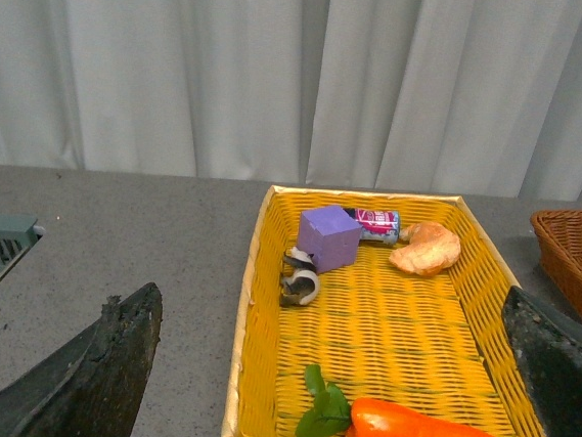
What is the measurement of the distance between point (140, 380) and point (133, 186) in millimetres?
665

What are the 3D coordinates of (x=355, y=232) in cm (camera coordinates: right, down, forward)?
(8.0, 1.8, 50.8)

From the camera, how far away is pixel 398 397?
1.245 ft

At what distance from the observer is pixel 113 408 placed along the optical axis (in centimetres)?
7.7

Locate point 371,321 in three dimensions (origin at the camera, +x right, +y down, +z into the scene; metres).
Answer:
(0.091, 0.117, 0.459)

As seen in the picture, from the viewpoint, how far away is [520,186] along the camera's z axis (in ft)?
2.431

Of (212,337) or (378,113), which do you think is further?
(378,113)

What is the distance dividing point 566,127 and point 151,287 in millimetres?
800

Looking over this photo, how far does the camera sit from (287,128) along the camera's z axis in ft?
2.229

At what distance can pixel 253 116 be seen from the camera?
0.672m

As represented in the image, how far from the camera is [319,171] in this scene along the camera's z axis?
72.0 centimetres

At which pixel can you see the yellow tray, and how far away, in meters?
(245, 311), 0.374 meters

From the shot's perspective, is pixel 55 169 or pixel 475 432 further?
pixel 55 169

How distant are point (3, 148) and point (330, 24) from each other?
60.8cm

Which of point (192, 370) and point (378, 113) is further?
point (378, 113)

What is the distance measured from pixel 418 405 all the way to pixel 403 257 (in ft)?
0.616

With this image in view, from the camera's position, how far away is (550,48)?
2.001ft

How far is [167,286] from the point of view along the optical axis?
49.8 cm
